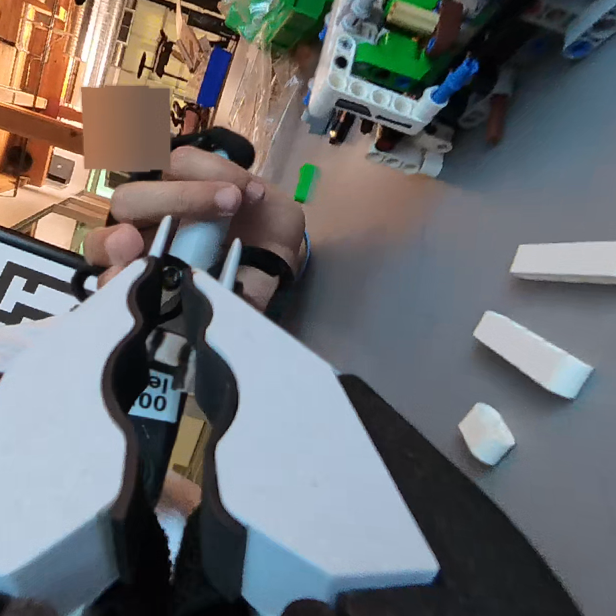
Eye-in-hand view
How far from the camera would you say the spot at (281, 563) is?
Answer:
66mm
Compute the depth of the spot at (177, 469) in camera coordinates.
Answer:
3563mm
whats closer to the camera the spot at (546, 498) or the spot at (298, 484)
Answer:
The spot at (298, 484)
